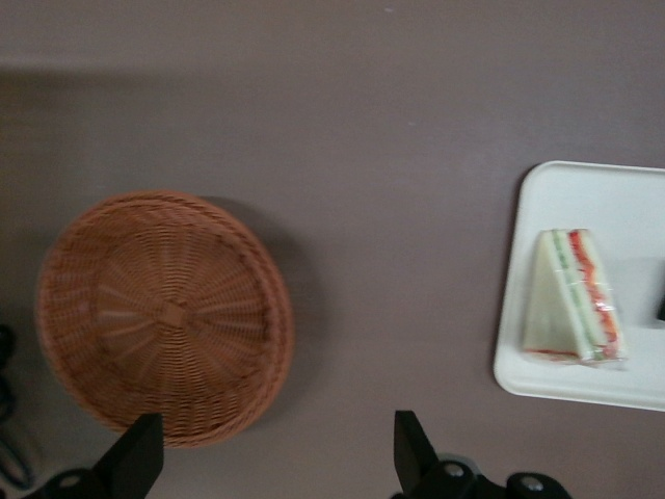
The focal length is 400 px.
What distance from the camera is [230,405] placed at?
46.4 centimetres

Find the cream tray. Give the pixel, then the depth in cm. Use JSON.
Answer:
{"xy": [623, 199], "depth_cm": 42.6}

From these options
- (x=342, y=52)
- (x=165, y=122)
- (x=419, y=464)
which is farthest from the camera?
(x=165, y=122)

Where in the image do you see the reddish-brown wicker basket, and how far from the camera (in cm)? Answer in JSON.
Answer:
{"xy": [161, 313], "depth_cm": 48.3}

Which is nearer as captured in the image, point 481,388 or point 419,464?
point 419,464

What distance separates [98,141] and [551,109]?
0.51 meters

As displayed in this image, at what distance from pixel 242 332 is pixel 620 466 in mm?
468

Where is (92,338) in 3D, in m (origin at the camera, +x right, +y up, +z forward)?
(-0.294, -0.101, 0.486)

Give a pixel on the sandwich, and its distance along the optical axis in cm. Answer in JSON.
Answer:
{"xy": [572, 296], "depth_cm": 39.1}

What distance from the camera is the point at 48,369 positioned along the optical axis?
519mm

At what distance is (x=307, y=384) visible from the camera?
48.9cm

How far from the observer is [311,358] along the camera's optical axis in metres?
0.48

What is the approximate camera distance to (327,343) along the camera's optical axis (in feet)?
1.57

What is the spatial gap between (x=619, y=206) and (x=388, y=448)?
0.38m

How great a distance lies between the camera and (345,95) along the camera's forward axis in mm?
438

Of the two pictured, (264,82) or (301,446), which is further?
(301,446)

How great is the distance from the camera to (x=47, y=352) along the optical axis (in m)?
0.45

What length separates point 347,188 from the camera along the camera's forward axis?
0.45 metres

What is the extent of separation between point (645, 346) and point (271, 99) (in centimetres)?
49.9

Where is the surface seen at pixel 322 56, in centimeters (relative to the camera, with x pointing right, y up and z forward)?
(-1.4, 21.5, 43.5)
